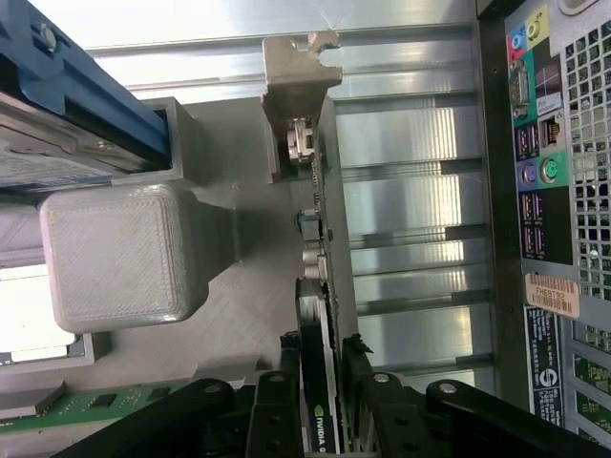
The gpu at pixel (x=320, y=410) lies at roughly 5.4 inches from the camera.
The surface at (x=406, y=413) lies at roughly 3.3 inches from the camera.
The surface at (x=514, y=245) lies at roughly 8.2 inches from the camera.
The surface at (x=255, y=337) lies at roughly 8.5 inches from the camera.
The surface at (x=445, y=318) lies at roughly 8.9 inches from the camera.
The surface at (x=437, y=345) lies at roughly 8.9 inches from the camera.
